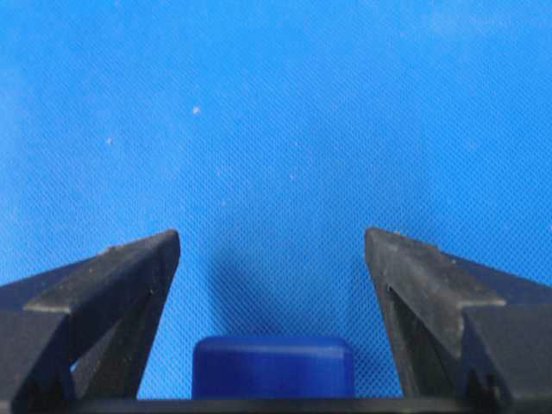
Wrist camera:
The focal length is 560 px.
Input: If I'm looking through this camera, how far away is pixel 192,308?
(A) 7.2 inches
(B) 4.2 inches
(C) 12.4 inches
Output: A
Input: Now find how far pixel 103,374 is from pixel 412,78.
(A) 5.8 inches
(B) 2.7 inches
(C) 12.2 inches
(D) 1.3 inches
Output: A
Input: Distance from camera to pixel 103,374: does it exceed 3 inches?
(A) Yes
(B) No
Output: A
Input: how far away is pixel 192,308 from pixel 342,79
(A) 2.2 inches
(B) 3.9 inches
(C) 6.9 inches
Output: B
